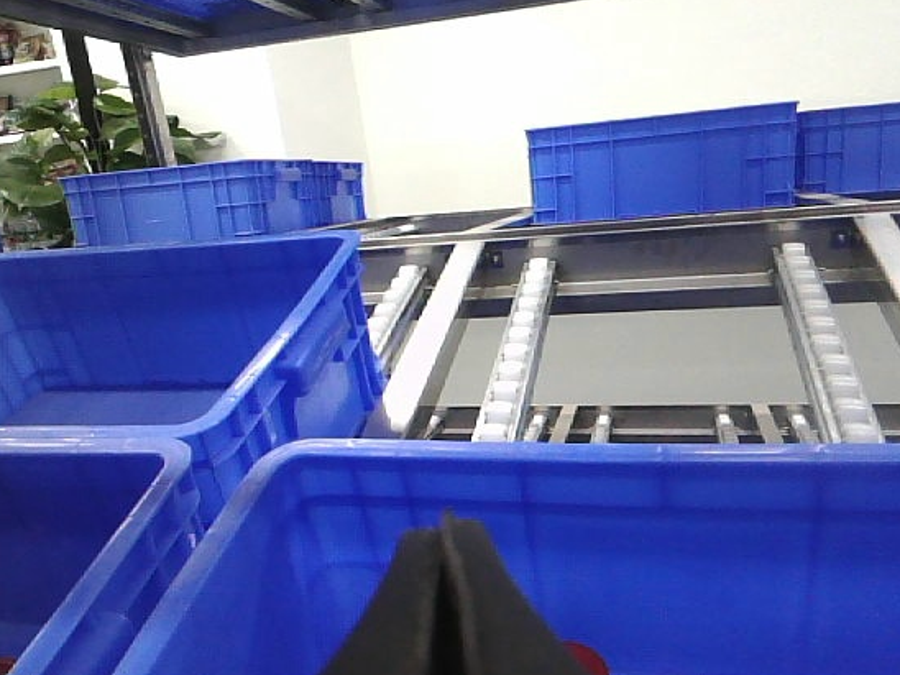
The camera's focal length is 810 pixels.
Ignoring left-right and up-down, how far ahead of the fingers along the tool axis is the blue crate @ (751, 585)? (in cm) Answer in JSON.
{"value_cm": 25.9}
Tell me the sideways distance I'd have to cover to line up with the blue crate @ (751, 585). (in cm) Answer in JSON. Count right as positive.
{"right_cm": 16.3}
